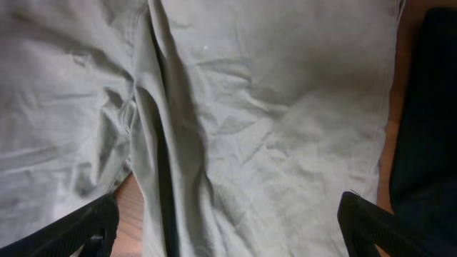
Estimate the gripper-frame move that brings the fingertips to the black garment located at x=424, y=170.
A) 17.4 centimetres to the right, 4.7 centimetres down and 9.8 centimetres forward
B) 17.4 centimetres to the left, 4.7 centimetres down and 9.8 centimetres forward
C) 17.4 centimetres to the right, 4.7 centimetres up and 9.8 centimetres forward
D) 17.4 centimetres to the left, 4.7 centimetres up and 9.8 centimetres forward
A
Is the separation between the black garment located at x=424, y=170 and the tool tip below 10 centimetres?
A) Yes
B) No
B
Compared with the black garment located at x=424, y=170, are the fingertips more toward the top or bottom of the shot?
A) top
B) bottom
B
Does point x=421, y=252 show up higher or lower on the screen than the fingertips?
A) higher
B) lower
B
